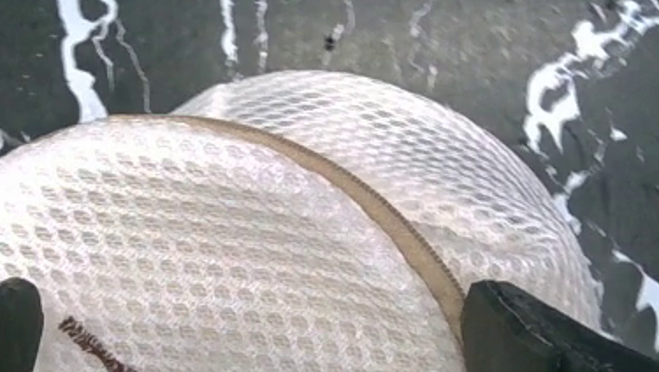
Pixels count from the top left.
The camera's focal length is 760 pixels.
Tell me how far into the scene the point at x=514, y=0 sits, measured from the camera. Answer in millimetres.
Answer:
241 millimetres.
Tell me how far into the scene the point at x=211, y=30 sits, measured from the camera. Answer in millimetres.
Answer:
248 millimetres.
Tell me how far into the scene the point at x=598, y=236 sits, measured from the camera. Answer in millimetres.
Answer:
244 millimetres.
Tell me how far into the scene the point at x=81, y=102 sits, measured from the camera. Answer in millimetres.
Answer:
252 millimetres.
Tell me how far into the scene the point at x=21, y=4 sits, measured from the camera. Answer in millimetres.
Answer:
251 millimetres.
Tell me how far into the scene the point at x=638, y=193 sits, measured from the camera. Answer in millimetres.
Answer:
243 millimetres.
